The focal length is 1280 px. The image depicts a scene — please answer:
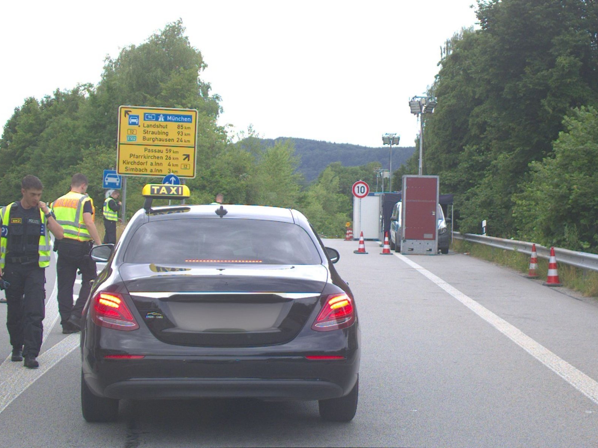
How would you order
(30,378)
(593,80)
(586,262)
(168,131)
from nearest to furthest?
(30,378)
(586,262)
(593,80)
(168,131)

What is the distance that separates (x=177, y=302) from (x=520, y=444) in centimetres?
237

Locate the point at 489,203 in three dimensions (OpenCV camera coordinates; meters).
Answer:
(7.32, -0.78, 49.24)

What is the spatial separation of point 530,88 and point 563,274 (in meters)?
19.4

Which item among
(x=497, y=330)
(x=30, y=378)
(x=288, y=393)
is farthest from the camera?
(x=497, y=330)

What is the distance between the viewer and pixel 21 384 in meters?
10.5

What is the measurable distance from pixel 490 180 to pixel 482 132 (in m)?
3.81

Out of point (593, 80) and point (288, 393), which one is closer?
point (288, 393)

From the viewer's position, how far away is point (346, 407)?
8321 millimetres

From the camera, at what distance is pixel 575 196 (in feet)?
88.8

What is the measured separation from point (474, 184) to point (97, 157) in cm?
2394

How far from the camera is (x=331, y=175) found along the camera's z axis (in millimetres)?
44047

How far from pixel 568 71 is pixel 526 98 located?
3.21 metres

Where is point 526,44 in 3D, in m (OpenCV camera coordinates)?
(7.81, -6.13, 43.90)

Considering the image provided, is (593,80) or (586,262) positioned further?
(593,80)

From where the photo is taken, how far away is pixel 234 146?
66.5 meters

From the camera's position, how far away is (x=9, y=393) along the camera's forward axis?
32.7ft

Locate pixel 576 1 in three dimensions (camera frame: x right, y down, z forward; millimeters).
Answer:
(9327, -7447, 43061)

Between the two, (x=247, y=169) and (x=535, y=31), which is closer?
(x=535, y=31)

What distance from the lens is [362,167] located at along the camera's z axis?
144ft

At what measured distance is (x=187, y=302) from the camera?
771 cm

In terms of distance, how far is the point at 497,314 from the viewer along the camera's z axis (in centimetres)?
1814

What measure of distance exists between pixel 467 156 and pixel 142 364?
55.6m
